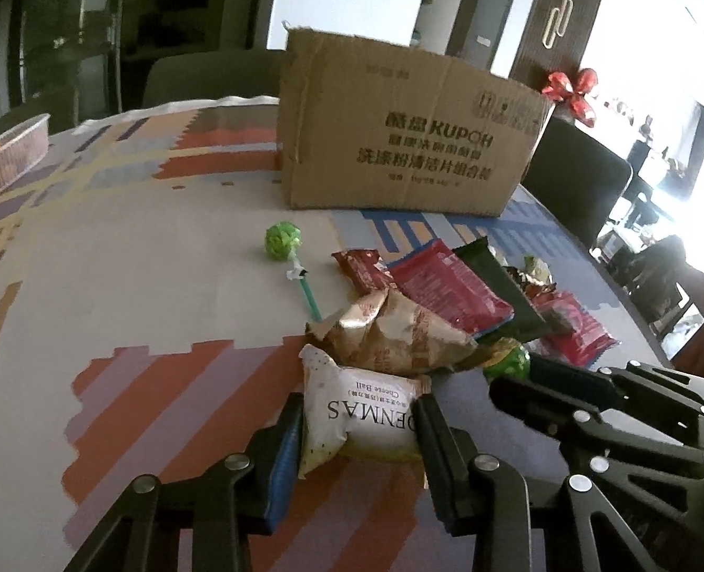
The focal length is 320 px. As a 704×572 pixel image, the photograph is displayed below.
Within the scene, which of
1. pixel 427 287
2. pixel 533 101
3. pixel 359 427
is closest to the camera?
pixel 359 427

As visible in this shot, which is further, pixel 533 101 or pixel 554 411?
pixel 533 101

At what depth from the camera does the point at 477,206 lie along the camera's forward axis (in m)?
0.31

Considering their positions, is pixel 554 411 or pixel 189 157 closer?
pixel 554 411

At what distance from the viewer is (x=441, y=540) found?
10.7cm

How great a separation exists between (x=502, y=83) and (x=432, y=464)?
0.903ft

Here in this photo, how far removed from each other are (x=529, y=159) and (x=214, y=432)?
343 mm

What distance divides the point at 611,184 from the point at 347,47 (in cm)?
70.5

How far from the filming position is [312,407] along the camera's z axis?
0.344 ft

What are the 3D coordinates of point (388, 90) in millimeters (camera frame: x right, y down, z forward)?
(25, -144, 205)

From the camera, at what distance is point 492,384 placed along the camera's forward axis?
13.5cm

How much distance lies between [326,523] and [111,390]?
0.423ft

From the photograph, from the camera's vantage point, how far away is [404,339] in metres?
0.14

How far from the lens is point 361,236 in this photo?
0.846ft

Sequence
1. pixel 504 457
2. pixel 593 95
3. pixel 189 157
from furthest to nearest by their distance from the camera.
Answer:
pixel 593 95 → pixel 189 157 → pixel 504 457

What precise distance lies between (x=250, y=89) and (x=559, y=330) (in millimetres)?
794

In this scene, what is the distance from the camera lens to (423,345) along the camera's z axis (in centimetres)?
13.5

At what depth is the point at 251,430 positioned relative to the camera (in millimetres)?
134

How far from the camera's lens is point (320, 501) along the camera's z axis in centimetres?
11.6

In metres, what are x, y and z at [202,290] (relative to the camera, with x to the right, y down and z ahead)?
(-0.095, 0.001, 0.190)

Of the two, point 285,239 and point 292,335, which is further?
point 285,239

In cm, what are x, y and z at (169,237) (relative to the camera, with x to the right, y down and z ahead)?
(-14.2, -4.1, 22.2)

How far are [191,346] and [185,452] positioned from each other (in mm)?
60
